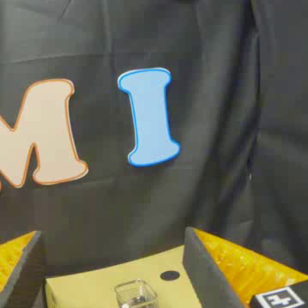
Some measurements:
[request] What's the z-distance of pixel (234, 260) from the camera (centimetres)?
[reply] 11.6 cm
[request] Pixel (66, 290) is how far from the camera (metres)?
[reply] 0.703 m
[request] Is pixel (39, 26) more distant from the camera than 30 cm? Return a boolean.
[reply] true
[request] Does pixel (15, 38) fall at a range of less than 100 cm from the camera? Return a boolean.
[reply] true
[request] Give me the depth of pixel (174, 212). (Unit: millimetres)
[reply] 896 mm
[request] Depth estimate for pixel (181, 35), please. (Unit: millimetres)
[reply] 841 mm
